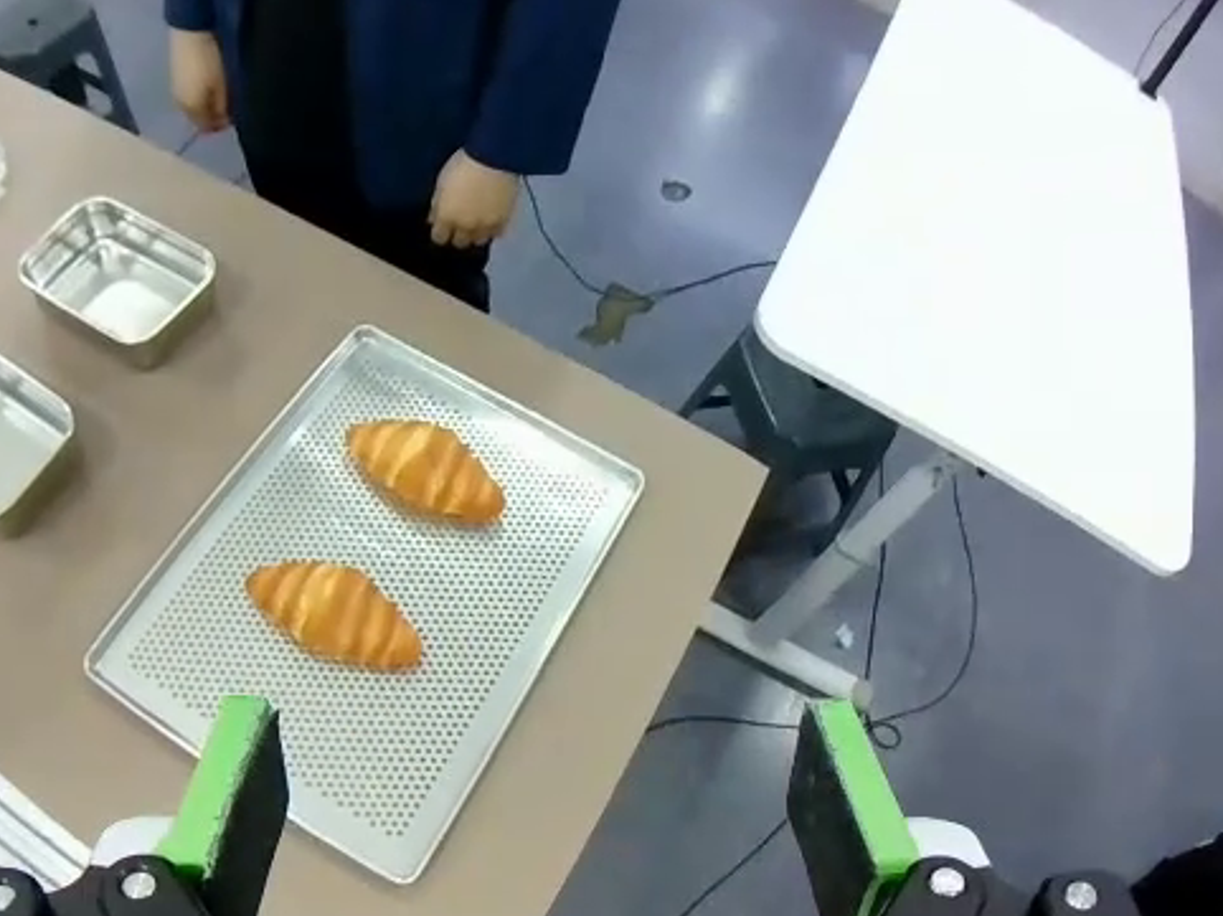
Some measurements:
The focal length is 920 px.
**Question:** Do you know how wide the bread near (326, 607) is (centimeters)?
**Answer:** 7.2 centimeters.

